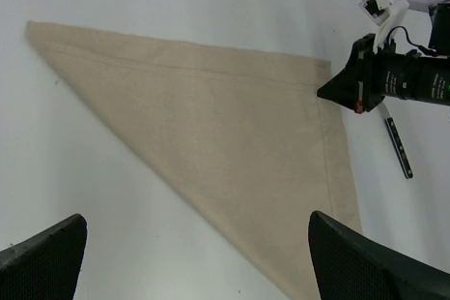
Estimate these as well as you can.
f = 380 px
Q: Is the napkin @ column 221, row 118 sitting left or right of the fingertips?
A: right
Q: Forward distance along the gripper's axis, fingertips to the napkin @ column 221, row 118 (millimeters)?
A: 327 millimeters
